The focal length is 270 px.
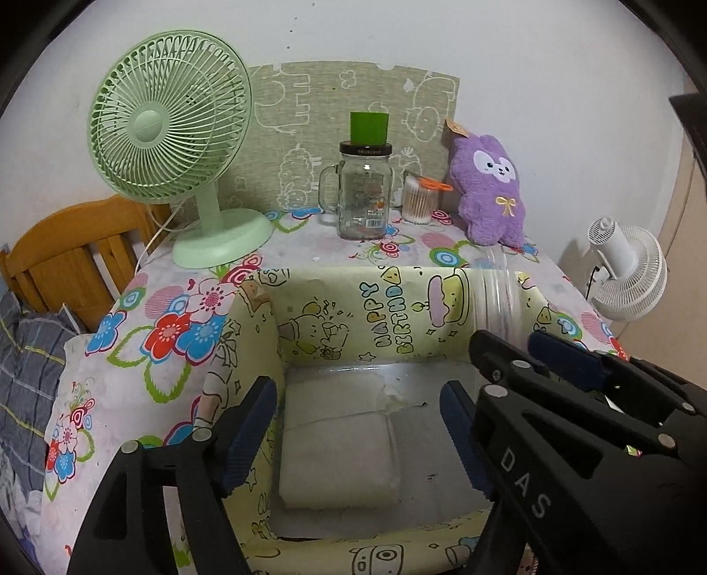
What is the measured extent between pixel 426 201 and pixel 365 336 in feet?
1.088

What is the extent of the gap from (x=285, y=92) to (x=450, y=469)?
54.5 cm

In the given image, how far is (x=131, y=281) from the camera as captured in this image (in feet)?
1.032

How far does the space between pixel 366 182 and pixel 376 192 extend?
0.83 inches

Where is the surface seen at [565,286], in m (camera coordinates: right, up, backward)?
(0.338, 0.037, -0.344)

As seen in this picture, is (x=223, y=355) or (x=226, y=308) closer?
(x=223, y=355)

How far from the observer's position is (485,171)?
378mm

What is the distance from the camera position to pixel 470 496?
0.141 meters

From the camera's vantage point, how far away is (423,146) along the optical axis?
0.435m

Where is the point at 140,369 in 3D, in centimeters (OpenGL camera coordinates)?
(-22.0, -6.2, -20.8)

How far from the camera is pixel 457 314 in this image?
18.5cm

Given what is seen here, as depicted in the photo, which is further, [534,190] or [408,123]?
[534,190]

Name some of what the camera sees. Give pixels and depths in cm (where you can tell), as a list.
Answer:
- purple plush (492,190): 37.8 cm
- green patterned mat (309,111): 37.4 cm
- white fan (626,270)
- folded white towel (340,451): 14.4 cm
- counter (300,247): 38.1 cm
- green fan (176,132): 18.5 cm

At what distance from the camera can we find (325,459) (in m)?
0.141

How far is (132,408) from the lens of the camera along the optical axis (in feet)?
0.575

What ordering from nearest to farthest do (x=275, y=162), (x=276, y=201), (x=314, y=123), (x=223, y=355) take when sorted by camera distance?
(x=223, y=355) < (x=314, y=123) < (x=275, y=162) < (x=276, y=201)

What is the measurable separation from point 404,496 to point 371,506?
0.026 m

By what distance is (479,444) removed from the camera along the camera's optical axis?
6.2 centimetres
